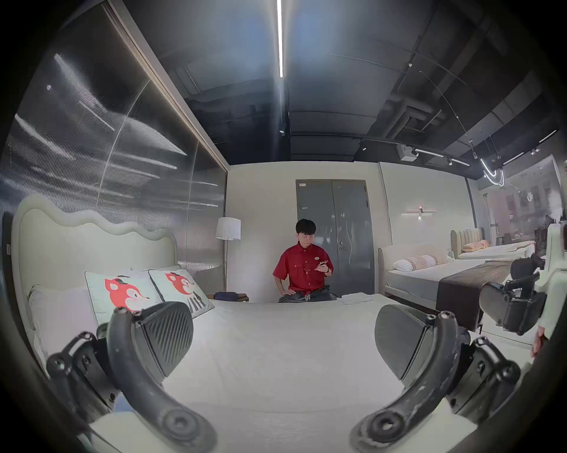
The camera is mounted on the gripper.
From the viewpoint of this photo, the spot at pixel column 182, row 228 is 174 cm away.
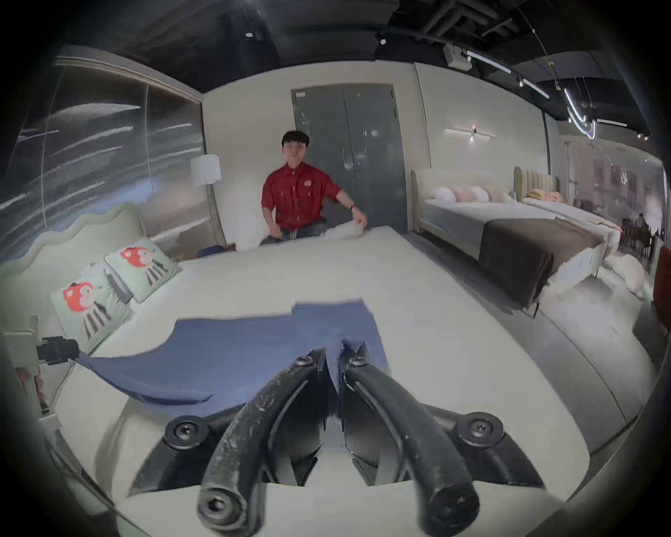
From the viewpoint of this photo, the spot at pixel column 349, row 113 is 218 cm away.
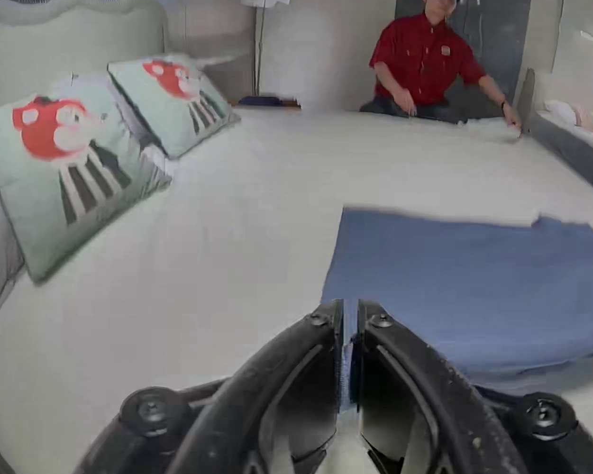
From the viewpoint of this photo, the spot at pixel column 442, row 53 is 100 cm away.
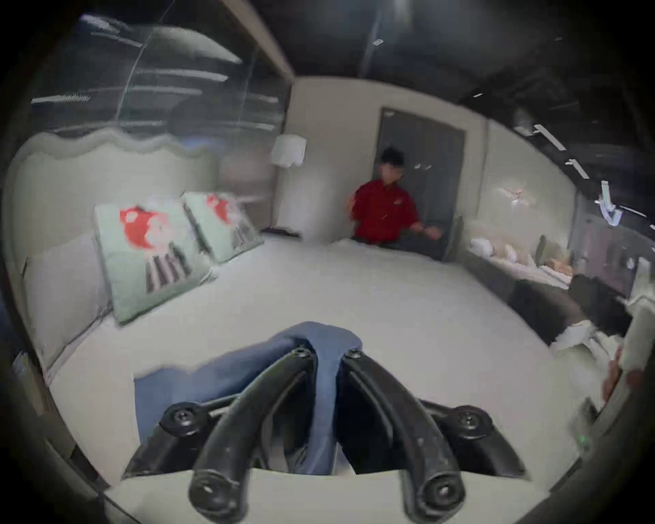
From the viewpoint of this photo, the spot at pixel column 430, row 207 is 262 cm away.
